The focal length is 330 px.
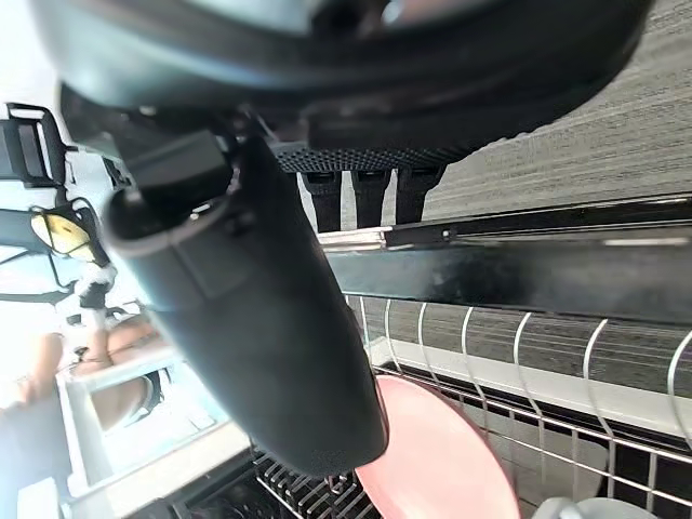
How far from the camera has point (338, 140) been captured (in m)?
0.06

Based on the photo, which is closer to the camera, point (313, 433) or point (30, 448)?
point (313, 433)

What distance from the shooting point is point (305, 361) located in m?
0.06

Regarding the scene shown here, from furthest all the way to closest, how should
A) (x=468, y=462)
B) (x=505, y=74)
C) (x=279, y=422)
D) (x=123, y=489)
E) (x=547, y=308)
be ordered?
(x=123, y=489) > (x=468, y=462) > (x=547, y=308) > (x=279, y=422) > (x=505, y=74)

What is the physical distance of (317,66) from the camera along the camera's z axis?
0.141 feet

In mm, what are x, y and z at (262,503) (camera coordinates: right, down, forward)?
(-118, 314, 432)

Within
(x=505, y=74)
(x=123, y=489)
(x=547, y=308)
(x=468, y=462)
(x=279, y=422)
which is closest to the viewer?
(x=505, y=74)

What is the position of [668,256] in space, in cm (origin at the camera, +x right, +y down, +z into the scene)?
(8.4, -0.3, 8.4)

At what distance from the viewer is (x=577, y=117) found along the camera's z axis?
1.793ft

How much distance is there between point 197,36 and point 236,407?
63 mm

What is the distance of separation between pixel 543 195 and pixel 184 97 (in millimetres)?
696

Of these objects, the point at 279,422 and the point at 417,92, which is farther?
the point at 279,422

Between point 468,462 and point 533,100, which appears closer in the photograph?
point 533,100

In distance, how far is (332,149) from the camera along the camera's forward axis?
0.06 m

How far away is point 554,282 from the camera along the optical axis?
101mm

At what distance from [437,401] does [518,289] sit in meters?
0.20

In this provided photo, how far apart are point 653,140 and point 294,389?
66.2 centimetres

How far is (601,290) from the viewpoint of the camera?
9.4cm

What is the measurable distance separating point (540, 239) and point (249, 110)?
9.2 cm

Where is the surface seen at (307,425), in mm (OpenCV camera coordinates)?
(-9, 35, 71)

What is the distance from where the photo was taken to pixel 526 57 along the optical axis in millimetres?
44

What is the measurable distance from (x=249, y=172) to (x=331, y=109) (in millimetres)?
17

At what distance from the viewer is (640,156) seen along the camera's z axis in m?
0.49
